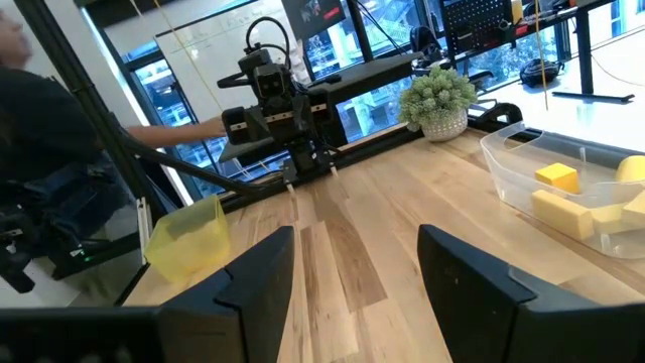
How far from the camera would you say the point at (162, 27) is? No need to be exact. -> That's 316 centimetres.
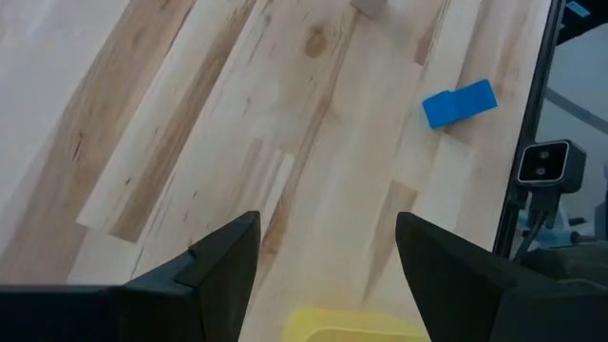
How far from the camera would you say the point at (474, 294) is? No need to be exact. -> That's 7 centimetres.
